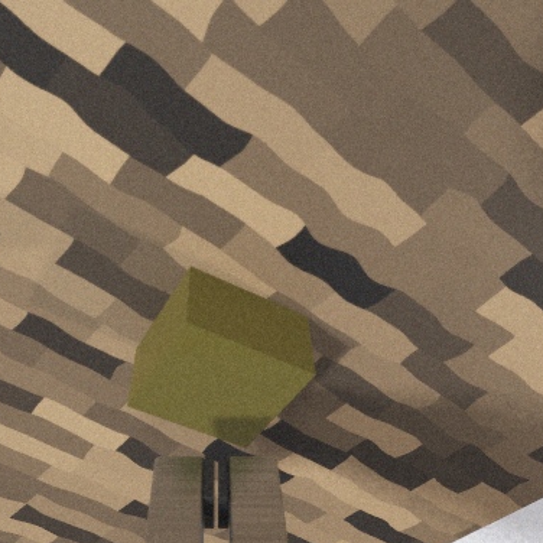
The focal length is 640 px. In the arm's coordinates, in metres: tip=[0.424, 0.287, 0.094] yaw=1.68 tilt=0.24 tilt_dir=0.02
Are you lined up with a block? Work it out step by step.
Block: at (221, 360)
Where the gripper would land: (217, 399)
Offset right in the picture ≈ 0.001 m
Offset up in the picture ≈ 0.016 m
Picture right, in the arm's axes = (cos(yaw), sin(yaw)) = (cos(1.68), sin(1.68)) = (-0.109, 0.994)
Picture up, in the arm's axes = (-sin(yaw), cos(yaw)) = (-0.994, -0.109)
Move = offset right × picture right + offset up × picture up = 0.001 × (-0.109, 0.994) + 0.016 × (-0.994, -0.109) = (-0.016, -0.001) m
Target = tip + move = (0.424, 0.287) + (-0.016, -0.001) = (0.408, 0.286) m
Distance to move = √((-0.016)² + (-0.001)²) = 0.016 m
Lined up (within 0.02 m)? 0.016 < 0.02, so yes
